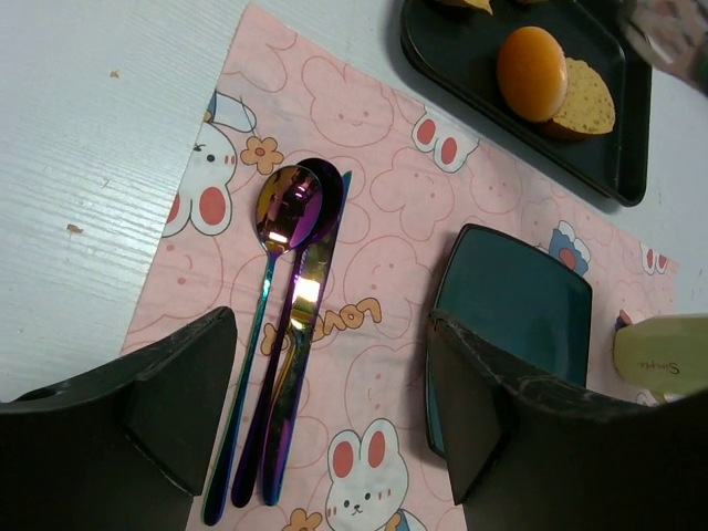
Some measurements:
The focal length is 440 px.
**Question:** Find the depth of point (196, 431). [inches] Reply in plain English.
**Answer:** From the lens, point (196, 431) is about 4.4 inches away.

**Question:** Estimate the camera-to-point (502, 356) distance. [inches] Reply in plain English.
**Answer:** Point (502, 356) has a depth from the camera of 3.9 inches.

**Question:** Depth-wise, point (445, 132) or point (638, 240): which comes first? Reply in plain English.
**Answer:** Between point (445, 132) and point (638, 240), the lens is nearest to point (445, 132).

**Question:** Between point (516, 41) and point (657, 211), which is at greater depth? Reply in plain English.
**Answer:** Comparing point (657, 211) and point (516, 41), the more distant object is point (657, 211).

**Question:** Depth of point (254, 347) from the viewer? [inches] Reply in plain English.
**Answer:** In camera coordinates, point (254, 347) has a depth of 10.1 inches.

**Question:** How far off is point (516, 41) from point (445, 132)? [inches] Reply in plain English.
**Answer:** The distance separating point (445, 132) and point (516, 41) is roughly 4.4 inches.

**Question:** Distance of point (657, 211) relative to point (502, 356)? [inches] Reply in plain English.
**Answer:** The vector from point (502, 356) to point (657, 211) has a length of 22.1 inches.

